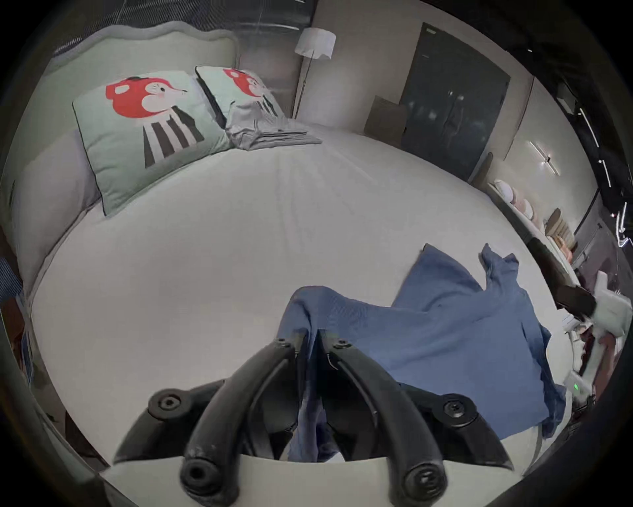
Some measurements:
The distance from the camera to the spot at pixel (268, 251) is 0.24 m.
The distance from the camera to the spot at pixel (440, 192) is 0.57 m.
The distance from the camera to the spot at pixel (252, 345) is 0.16 m.
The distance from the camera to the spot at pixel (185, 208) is 0.27 m.
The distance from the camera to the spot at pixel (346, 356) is 0.08 m.
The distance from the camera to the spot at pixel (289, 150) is 0.53 m.
